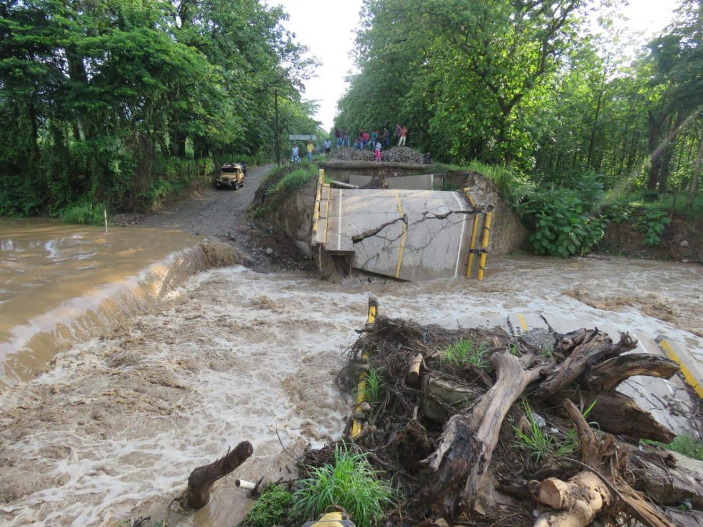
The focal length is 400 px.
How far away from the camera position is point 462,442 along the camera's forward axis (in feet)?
8.78

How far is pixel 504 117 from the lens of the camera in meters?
13.9

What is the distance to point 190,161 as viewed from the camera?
1906 centimetres

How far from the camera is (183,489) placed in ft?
10.8

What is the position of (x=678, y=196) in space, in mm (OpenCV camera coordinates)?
(10997, -2259, 13406)

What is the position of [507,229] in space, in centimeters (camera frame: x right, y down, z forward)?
(501, -110, 1278)

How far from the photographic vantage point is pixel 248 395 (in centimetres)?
480

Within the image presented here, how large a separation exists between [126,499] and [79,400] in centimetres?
189

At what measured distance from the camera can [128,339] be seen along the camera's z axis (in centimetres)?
605

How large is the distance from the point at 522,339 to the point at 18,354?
615 cm

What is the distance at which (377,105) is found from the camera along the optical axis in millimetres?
22297

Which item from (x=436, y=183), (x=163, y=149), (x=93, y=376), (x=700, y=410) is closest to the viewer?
(x=700, y=410)

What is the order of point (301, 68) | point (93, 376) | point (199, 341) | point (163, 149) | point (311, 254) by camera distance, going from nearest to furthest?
point (93, 376), point (199, 341), point (311, 254), point (163, 149), point (301, 68)

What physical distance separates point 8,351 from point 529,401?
5.99 m

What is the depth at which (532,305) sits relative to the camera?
7.90 m

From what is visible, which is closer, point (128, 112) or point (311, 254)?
point (311, 254)

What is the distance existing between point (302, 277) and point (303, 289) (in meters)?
1.01

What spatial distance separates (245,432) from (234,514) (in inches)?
45.8

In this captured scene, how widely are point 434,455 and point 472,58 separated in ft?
46.3

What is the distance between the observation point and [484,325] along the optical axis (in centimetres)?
562

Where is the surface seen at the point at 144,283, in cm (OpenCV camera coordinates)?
(-408, 40, 786)

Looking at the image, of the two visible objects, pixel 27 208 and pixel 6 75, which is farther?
pixel 27 208

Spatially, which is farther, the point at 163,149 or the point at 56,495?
the point at 163,149
